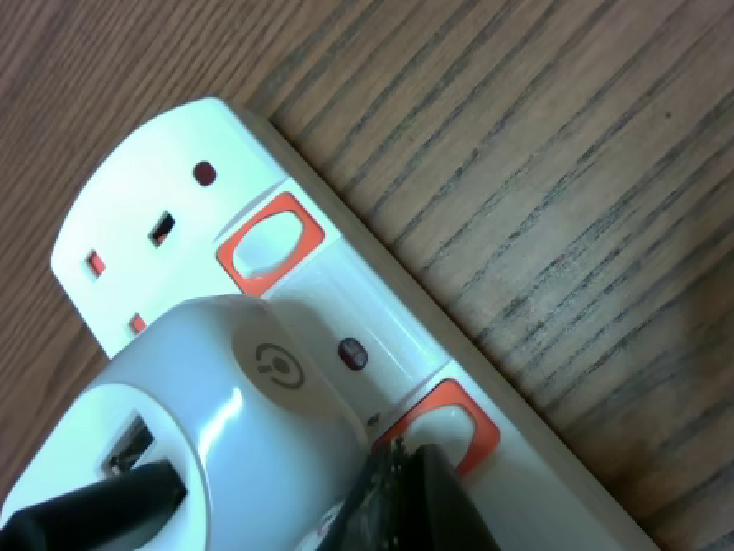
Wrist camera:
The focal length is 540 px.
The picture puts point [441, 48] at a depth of 0.127m.
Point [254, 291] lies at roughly 0.116m from the camera.
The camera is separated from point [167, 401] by 0.081m.
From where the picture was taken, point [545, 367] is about 0.114m away.
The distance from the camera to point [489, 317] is 0.120m.
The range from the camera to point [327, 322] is 0.109m.
